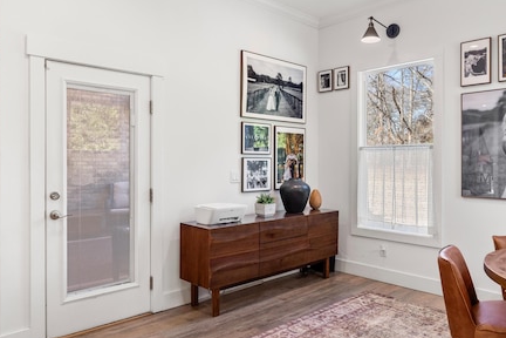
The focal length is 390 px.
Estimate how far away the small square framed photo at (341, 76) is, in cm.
482.4
